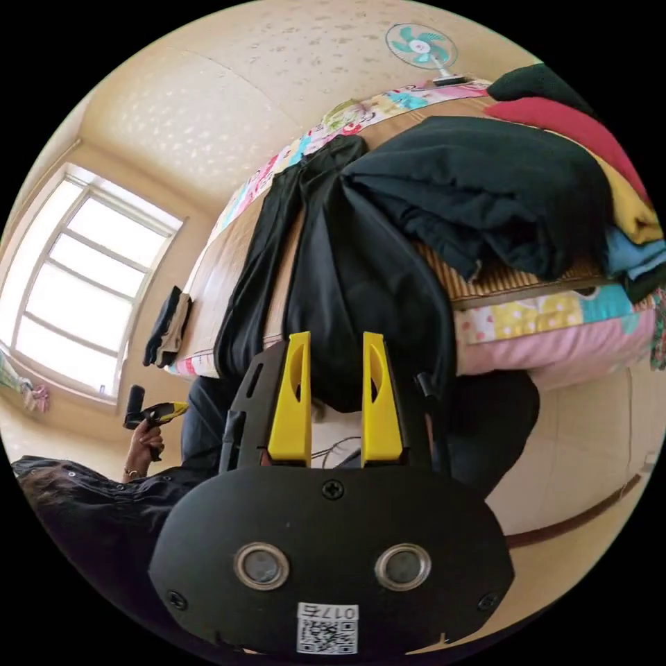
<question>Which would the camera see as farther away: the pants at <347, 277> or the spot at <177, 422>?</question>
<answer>spot at <177, 422></answer>
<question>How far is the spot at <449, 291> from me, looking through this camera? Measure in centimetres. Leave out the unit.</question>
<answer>21.3</answer>
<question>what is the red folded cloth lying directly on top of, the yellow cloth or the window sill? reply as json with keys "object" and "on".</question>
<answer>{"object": "red folded cloth", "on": "yellow cloth"}</answer>
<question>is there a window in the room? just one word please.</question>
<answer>yes</answer>
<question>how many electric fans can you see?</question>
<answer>there's one electric fan.</answer>
